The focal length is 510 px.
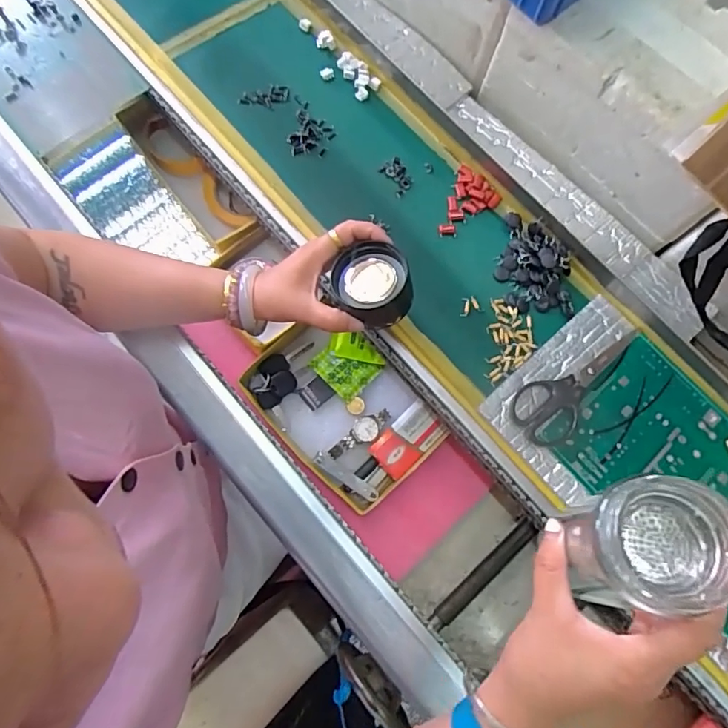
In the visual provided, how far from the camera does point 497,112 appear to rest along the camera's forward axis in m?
0.631

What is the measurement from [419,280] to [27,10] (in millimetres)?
557

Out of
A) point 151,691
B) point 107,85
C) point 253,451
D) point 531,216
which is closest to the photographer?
point 151,691

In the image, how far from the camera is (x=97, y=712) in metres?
0.237

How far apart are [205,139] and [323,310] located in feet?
0.898

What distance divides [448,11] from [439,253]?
0.309 m

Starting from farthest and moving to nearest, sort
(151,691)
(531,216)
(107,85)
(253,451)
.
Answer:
(107,85), (531,216), (253,451), (151,691)

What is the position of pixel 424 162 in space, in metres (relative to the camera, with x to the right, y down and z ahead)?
(0.065, -0.217, 0.546)

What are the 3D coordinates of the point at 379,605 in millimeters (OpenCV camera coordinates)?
(13, 206, 433)

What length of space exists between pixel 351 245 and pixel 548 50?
31.9 centimetres

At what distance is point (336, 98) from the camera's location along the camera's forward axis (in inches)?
22.28

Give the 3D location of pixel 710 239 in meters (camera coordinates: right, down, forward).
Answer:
(0.332, -0.119, 0.486)

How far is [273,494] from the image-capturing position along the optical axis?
451 mm

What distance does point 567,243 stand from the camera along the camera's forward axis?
1.680 ft

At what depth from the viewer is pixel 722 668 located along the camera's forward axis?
42.7cm

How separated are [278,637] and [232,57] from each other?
67.6 cm

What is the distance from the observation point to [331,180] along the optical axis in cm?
53.6

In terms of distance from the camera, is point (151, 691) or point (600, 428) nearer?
point (151, 691)

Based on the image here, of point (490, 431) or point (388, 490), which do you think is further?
point (388, 490)

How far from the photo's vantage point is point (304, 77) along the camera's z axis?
56.9cm

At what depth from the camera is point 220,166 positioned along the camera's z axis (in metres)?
0.550

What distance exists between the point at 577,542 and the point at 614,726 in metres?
0.366

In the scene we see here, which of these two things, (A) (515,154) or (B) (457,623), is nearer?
(B) (457,623)
